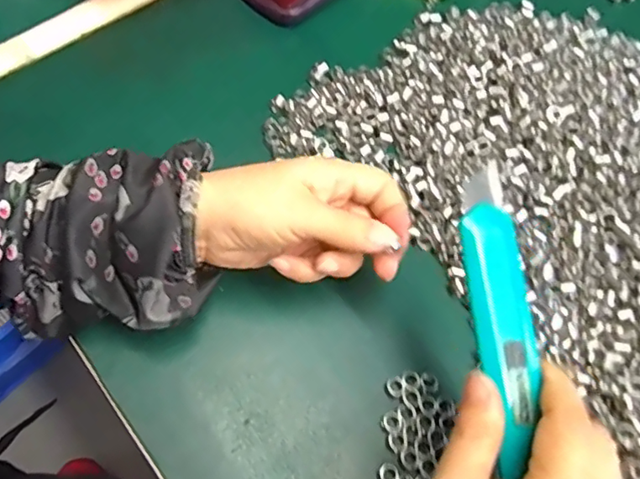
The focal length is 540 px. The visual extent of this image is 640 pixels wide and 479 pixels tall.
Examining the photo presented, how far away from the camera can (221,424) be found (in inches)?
12.01

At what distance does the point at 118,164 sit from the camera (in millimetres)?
280

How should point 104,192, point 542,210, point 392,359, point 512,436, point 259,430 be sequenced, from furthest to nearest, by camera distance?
point 542,210
point 392,359
point 259,430
point 104,192
point 512,436

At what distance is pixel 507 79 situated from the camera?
1.397 ft

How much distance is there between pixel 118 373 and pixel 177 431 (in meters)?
0.050

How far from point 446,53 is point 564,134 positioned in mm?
108

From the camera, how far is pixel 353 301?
361mm

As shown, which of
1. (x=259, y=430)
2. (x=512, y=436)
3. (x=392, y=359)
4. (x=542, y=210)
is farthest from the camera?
(x=542, y=210)

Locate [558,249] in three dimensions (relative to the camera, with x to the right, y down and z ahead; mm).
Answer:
(148, 7, 366)

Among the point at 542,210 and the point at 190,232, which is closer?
the point at 190,232

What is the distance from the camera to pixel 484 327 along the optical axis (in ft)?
0.826

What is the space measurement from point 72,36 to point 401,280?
1.069ft

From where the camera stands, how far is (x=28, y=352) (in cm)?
93.8

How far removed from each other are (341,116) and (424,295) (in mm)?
143

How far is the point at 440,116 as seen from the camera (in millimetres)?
411

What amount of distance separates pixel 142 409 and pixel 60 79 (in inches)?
10.76

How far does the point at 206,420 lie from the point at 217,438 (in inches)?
0.49

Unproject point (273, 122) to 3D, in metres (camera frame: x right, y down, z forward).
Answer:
(-0.035, -0.085, 0.398)

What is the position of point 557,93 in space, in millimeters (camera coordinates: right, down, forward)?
(167, -104, 419)

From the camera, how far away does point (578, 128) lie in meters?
0.404

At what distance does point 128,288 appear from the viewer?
27.1 cm

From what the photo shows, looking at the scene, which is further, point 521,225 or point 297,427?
point 521,225
